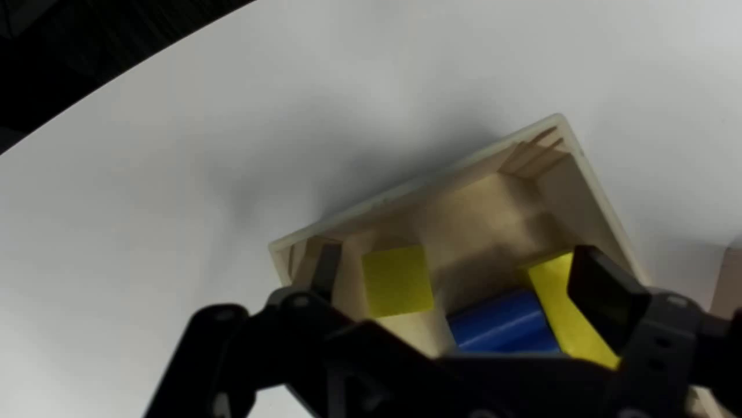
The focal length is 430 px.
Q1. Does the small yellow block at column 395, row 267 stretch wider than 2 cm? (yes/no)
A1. Yes

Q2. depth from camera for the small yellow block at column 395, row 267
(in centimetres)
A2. 20.1

